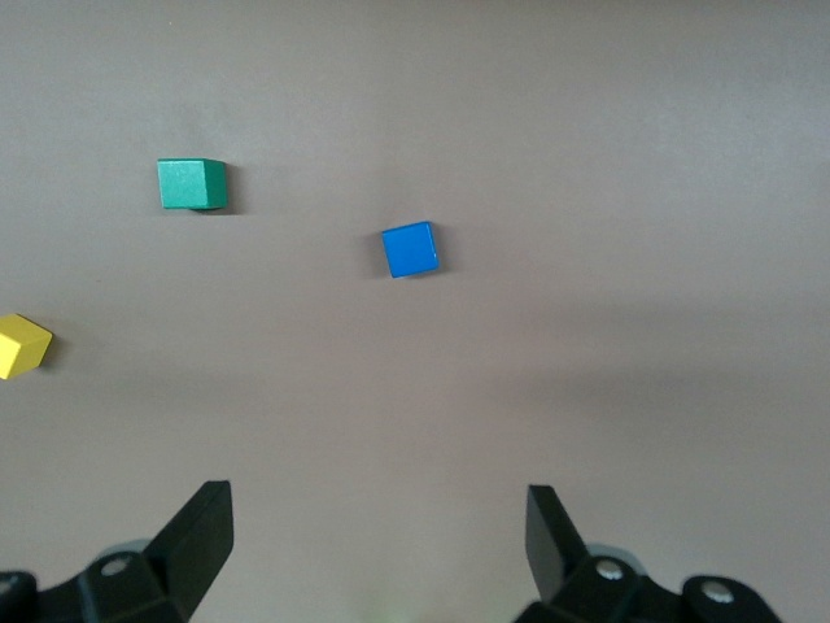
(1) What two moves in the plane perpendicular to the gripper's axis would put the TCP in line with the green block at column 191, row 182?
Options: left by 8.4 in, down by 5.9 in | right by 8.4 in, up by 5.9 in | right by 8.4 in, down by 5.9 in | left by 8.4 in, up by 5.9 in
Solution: left by 8.4 in, up by 5.9 in
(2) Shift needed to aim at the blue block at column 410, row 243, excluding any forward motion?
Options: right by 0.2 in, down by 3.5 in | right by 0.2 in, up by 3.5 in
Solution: right by 0.2 in, up by 3.5 in
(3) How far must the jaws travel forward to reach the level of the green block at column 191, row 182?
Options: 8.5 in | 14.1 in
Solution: 14.1 in
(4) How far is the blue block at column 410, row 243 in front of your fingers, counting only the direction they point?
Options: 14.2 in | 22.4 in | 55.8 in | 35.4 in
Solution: 14.2 in
